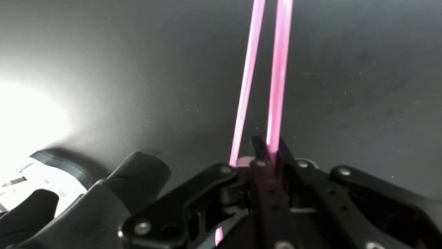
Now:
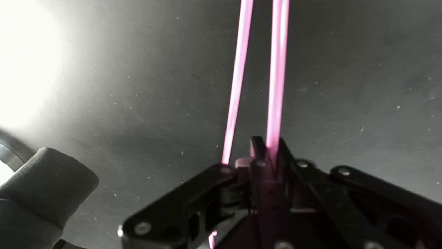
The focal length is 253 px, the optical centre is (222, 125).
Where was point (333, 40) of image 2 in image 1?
[318, 43]
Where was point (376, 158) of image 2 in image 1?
[361, 111]
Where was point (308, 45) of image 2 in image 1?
[306, 48]
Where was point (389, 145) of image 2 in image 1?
[365, 100]
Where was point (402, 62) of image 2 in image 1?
[355, 48]
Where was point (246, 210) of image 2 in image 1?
on the gripper
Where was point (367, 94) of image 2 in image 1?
[344, 69]
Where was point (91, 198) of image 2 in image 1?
hidden
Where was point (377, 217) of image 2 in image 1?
on the gripper
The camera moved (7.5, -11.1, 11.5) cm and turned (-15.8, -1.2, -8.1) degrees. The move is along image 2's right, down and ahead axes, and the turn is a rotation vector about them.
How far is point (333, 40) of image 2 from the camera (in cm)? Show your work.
Same point in image 1: (318, 43)
Lens distortion: small
Corrected for the turn = (318, 43) rotated by (15.8, 1.2, 8.1) degrees = (355, -27)
Shift in y = -27 - 40 = -67 px
Pixels from centre = -27 - 125 = -152 px
Depth = (focal length * move down - pixels from centre * move ahead) / shift = (253 * (-11.1) - (-152) * 11.5) / (-67) = (-2808.3 - (-1748)) / (-67) = -1060.3 / (-67) = 15.8 cm
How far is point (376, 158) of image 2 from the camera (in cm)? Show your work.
Same point in image 1: (361, 111)
Lens distortion: small
Corrected for the turn = (361, 111) rotated by (15.8, 1.2, 8.1) degrees = (380, 60)
Shift in y = 60 - 158 = -98 px
Pixels from centre = 60 - 125 = -65 px
Depth = (focal length * move down - pixels from centre * move ahead) / shift = (253 * (-11.1) - (-65) * 11.5) / (-98) = (-2808.3 - (-747.5)) / (-98) = -2060.8 / (-98) = 21.0 cm
